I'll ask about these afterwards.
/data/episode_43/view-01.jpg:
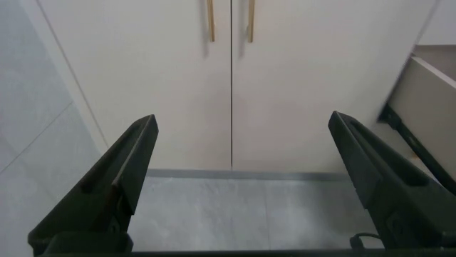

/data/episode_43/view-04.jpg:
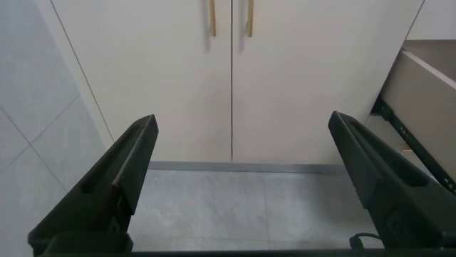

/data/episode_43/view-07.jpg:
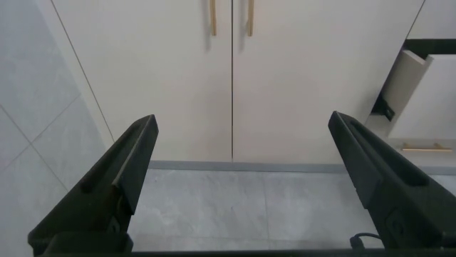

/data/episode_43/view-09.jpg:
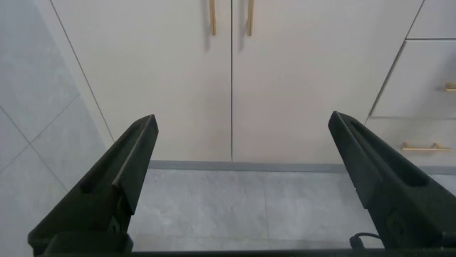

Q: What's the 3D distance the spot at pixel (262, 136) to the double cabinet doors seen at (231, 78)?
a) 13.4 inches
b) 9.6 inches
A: b)
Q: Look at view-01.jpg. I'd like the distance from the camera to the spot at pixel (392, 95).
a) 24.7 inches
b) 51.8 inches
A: a)
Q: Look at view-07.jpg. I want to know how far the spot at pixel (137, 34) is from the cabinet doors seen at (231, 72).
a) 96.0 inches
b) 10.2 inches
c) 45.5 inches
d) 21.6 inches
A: b)
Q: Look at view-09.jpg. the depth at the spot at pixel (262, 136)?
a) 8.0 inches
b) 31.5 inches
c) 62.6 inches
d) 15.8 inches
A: b)
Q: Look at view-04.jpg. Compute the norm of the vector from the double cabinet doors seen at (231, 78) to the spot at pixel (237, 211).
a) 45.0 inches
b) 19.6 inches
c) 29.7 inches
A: b)
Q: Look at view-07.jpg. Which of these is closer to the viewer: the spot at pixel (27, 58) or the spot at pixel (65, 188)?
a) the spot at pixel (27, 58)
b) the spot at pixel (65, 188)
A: a)
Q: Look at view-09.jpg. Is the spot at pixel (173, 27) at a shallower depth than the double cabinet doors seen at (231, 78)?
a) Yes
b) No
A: a)
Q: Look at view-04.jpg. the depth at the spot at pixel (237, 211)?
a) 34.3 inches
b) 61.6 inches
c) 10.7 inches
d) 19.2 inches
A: a)
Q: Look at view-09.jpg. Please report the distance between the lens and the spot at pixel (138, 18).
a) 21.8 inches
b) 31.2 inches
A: a)
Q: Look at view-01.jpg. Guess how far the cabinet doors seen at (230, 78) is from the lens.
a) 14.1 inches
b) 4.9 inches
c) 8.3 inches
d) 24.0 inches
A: d)
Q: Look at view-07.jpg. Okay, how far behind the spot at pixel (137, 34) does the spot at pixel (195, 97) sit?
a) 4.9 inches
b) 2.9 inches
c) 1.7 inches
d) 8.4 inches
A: a)
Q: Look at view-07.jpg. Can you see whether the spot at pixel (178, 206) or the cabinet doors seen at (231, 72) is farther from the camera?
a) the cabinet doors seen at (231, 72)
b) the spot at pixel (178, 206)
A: b)
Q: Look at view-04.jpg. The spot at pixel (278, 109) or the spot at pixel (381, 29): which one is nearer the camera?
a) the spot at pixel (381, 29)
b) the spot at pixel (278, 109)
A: a)
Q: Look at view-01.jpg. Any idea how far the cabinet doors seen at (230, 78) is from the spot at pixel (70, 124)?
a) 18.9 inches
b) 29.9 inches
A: a)
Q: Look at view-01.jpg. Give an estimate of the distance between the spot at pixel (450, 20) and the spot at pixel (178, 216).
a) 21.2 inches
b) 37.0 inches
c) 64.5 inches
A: b)
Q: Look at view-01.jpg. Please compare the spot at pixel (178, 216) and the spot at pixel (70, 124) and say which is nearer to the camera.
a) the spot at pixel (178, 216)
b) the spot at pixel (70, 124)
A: b)
